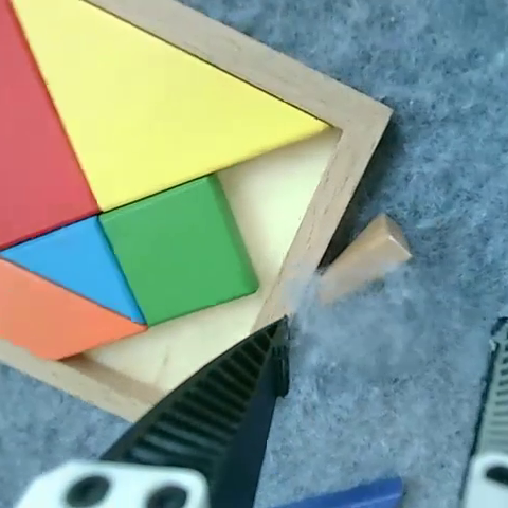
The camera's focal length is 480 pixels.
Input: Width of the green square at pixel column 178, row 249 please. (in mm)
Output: 36
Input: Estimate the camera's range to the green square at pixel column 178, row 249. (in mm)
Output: 134
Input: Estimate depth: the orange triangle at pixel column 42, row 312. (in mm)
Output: 145
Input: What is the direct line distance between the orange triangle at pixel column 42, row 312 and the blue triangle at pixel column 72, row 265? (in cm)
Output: 2.0
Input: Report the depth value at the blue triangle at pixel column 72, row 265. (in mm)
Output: 139
